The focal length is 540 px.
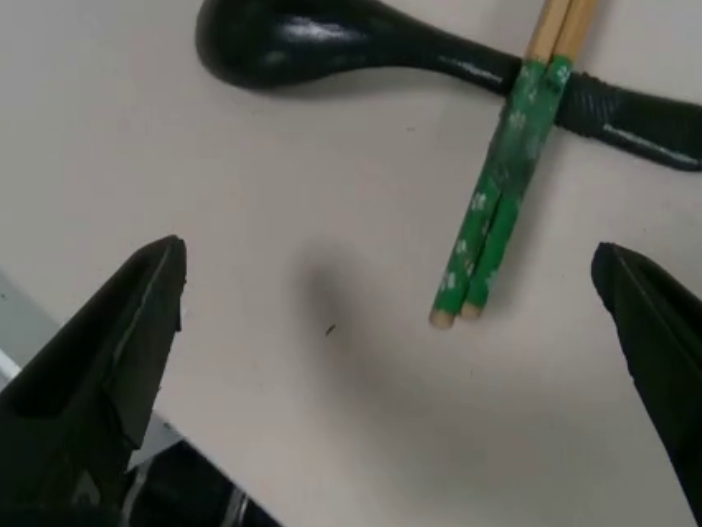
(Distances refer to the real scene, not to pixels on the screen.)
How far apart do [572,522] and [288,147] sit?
162 millimetres

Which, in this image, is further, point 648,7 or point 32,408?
point 648,7

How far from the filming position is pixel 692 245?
183 millimetres

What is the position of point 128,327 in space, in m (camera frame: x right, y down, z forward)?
(-0.037, 0.011, 0.090)

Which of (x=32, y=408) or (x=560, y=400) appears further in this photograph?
(x=560, y=400)

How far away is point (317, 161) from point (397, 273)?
50mm

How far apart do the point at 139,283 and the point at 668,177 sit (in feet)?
0.578

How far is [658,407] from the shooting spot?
0.096 metres

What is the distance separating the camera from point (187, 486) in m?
0.810

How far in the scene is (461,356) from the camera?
0.185m

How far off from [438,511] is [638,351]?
10.5 cm

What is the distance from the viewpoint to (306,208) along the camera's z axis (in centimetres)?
19.4

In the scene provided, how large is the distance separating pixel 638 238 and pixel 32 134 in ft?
0.743

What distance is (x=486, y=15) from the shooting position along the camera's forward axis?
0.648 ft

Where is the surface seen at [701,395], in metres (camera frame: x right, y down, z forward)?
(0.055, 0.021, 0.083)

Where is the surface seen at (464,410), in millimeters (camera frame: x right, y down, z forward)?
(39, 50, 183)

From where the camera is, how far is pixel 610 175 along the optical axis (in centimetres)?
18.8

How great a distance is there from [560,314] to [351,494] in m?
0.095

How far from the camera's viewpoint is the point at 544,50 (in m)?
0.164

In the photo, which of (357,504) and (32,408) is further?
(357,504)

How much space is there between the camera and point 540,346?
0.183 metres
